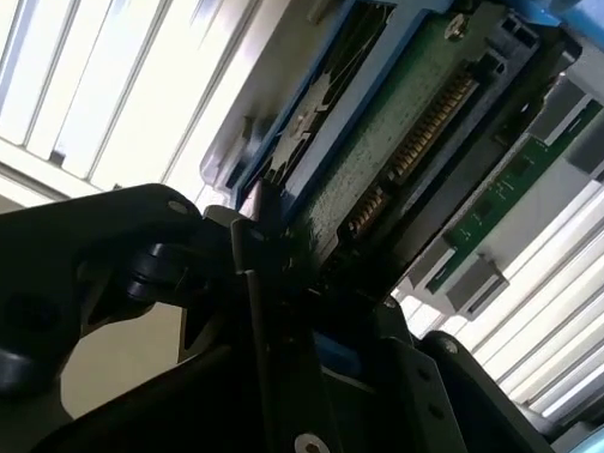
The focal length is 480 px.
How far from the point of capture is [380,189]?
4.30 inches

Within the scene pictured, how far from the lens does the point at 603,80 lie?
0.131 meters

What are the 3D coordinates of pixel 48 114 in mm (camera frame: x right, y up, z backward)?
(-149, 66, -273)

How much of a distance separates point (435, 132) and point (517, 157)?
19.7 cm

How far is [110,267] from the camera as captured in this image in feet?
0.311

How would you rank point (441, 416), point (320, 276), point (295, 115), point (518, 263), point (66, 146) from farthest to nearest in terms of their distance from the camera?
point (518, 263) → point (66, 146) → point (295, 115) → point (320, 276) → point (441, 416)

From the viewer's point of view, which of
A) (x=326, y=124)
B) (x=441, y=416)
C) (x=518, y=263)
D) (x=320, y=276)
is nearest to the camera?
(x=441, y=416)

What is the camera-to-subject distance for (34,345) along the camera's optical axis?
6.3cm

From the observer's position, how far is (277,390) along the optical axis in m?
0.074

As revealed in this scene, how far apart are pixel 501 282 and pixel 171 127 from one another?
22.0cm

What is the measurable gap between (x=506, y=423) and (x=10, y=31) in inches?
11.51

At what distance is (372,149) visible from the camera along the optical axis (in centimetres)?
11.7

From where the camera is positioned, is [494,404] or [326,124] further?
[326,124]

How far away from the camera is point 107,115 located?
0.899 feet

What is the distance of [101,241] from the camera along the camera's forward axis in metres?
0.089

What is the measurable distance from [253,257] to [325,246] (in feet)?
0.058

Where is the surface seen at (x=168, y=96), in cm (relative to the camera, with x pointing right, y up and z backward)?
(-7.6, 7.4, -26.9)

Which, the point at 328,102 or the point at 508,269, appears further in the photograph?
the point at 508,269

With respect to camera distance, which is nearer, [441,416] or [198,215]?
[441,416]

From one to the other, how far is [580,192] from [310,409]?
11.31 inches

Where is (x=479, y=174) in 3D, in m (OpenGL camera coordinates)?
(0.038, 0.011, -0.104)

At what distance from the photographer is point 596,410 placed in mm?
391
